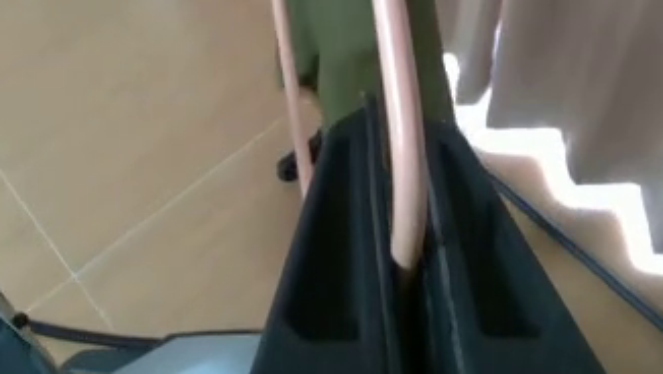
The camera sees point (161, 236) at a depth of 1.237 metres.
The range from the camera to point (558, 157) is 1.178 metres.
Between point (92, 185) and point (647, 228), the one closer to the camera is point (647, 228).
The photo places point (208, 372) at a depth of 0.867 metres.
